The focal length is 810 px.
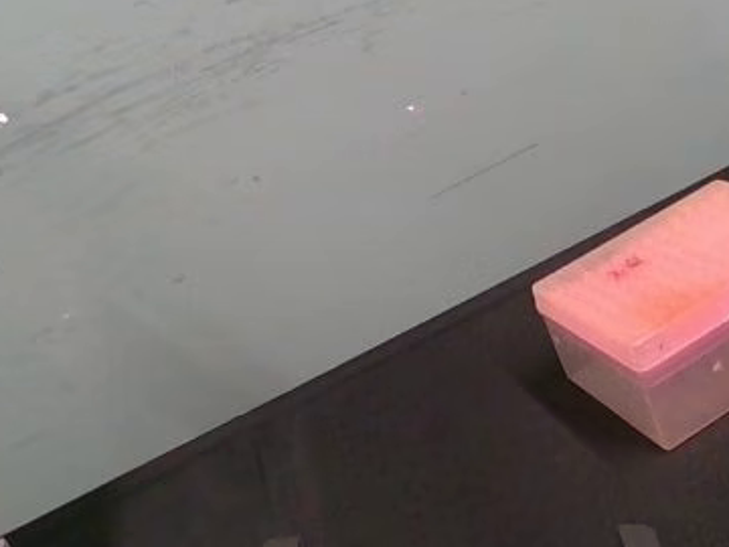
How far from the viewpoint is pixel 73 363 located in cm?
67.8

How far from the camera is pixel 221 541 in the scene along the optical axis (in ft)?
1.212

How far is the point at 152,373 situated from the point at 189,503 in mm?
312

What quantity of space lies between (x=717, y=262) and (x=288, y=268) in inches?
17.70

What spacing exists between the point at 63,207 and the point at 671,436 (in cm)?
48.7

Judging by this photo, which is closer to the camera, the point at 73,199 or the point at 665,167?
the point at 73,199

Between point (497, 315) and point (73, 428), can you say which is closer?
point (497, 315)

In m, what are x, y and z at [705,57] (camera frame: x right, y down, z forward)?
(0.320, -0.203, 0.724)

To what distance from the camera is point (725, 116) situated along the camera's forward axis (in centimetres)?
75.3

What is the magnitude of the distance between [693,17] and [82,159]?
1.768ft

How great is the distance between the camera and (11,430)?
0.687m

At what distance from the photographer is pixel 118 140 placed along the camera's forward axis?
615 millimetres

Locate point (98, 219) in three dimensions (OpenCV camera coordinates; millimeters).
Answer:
(-203, -42, 634)

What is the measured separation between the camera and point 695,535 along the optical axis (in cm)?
25.6

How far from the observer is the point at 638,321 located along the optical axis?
0.279 meters

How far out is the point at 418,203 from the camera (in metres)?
0.704

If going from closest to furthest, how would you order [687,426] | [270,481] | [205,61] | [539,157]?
[687,426]
[270,481]
[205,61]
[539,157]

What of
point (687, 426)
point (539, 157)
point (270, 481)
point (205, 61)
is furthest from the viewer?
point (539, 157)

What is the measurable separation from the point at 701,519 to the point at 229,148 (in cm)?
47.3

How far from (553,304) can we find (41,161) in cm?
43.7

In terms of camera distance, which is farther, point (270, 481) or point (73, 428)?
point (73, 428)

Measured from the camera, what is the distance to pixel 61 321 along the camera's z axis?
0.661 m

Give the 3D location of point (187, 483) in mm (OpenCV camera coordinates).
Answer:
(-89, 106, 418)
